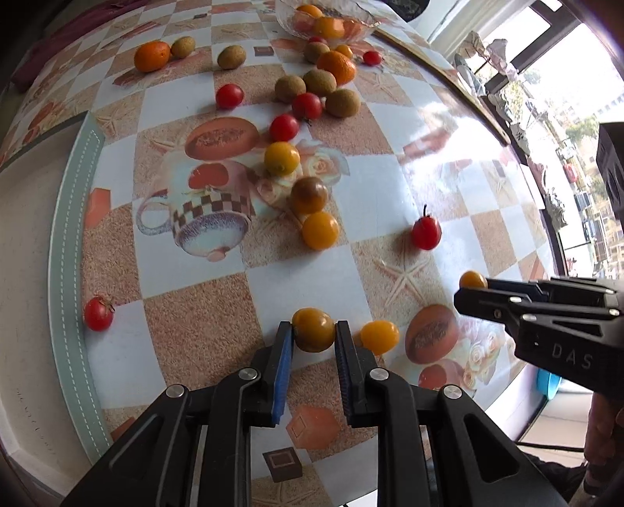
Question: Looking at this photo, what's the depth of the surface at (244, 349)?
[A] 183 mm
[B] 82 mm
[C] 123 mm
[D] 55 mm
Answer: C

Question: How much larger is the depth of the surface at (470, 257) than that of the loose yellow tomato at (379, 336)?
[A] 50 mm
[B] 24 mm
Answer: A

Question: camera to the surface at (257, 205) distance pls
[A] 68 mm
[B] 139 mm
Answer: B

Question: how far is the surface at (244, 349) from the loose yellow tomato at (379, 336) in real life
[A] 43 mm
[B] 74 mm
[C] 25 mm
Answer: B

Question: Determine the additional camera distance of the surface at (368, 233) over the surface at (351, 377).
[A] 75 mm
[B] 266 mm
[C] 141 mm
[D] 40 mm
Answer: A

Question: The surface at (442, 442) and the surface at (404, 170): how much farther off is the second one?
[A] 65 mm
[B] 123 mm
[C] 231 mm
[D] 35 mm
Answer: B

